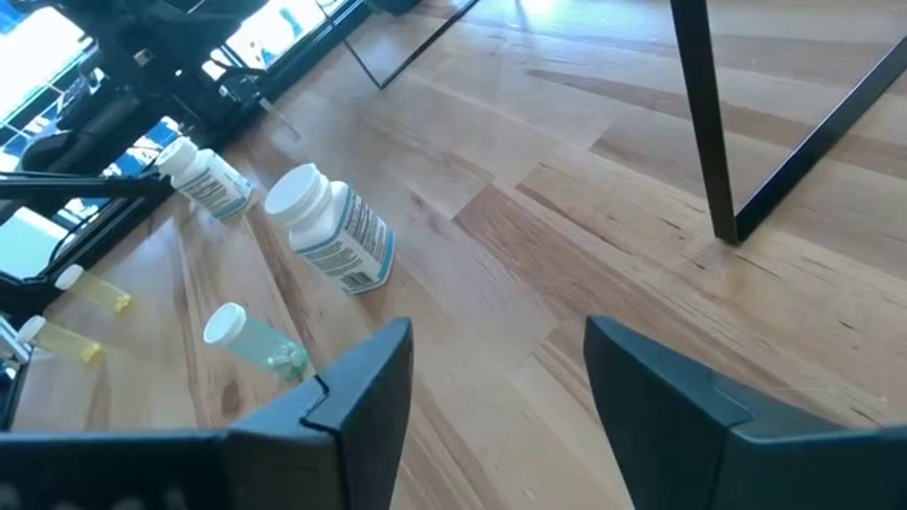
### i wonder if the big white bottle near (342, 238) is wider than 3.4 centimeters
yes

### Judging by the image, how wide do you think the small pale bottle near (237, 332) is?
2.4 centimeters

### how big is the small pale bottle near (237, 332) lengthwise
6.7 centimeters

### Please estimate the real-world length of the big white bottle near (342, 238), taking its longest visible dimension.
9.3 centimeters

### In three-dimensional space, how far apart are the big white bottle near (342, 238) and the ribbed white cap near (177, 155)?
27.0 centimeters

